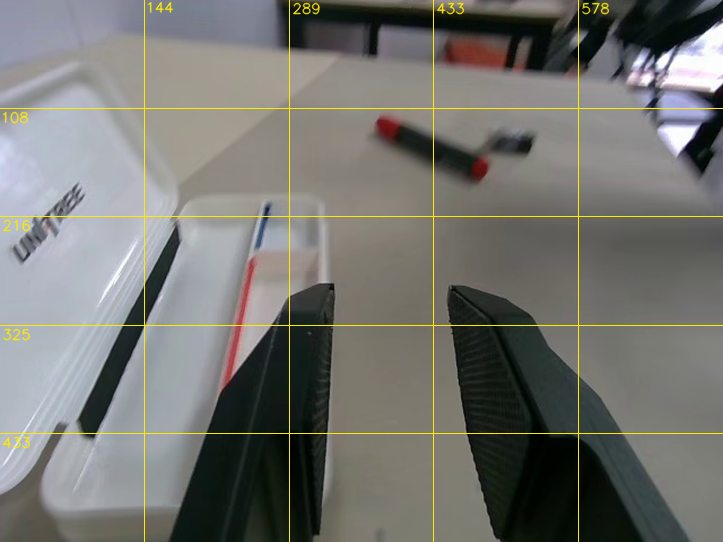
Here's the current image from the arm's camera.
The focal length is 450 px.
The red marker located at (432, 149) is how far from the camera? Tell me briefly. 37.3 centimeters or so.
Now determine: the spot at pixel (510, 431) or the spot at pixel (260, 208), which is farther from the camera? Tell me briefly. Looks like the spot at pixel (260, 208).
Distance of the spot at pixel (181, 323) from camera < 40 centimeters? yes
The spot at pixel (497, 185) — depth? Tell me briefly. Approximately 34.4 centimeters.
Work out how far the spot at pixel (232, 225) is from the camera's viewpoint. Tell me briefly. Roughly 28.2 centimeters from the viewpoint.
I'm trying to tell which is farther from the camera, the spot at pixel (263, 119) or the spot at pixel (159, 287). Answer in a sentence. The spot at pixel (263, 119) is the more distant one.
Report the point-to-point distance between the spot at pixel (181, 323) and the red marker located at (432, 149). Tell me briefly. ~25.2 centimeters
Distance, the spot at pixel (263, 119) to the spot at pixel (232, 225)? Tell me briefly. Approximately 20.3 centimeters.
